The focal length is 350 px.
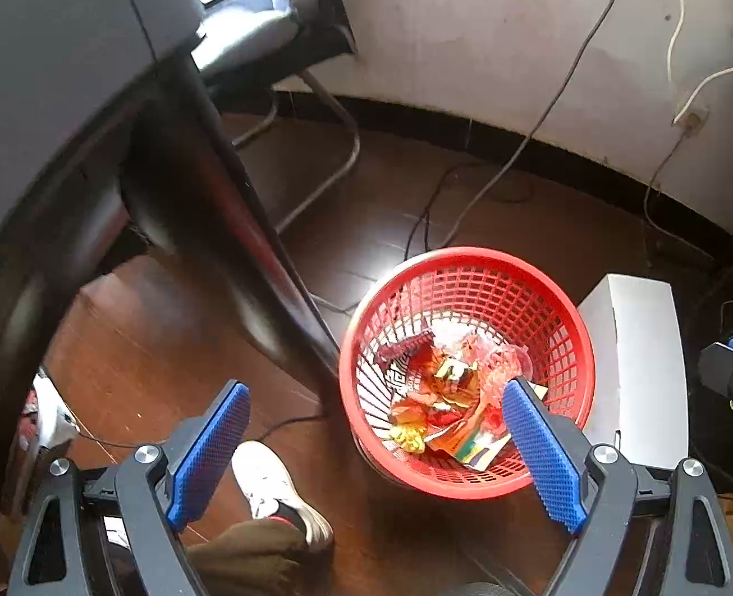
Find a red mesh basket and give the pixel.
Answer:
[560, 315]

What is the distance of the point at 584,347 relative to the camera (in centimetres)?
25.3

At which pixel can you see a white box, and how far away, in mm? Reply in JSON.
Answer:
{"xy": [638, 362], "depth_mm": 369}

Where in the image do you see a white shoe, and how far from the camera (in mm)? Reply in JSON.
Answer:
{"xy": [275, 486], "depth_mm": 552}

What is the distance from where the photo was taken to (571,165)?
80.4 centimetres

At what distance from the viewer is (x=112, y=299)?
0.91 metres

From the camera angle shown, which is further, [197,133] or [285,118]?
[285,118]

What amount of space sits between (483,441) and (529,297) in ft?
0.47

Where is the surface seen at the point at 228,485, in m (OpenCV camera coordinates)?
(-0.308, 0.417, 0.642)

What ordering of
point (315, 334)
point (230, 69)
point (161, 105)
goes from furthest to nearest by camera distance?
point (230, 69) → point (315, 334) → point (161, 105)

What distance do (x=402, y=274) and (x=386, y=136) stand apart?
877mm

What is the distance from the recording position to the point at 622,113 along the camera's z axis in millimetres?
587

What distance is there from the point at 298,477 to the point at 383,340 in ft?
1.56

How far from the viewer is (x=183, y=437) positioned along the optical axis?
7.9 centimetres

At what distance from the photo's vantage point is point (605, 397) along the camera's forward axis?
40.0 cm

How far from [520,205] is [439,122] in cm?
32.9

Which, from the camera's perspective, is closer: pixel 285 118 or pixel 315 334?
pixel 315 334

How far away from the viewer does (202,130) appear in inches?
5.70

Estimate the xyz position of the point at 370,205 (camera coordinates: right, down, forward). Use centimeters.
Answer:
(0.9, -24.7, 90.3)

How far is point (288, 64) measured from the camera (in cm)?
55.1
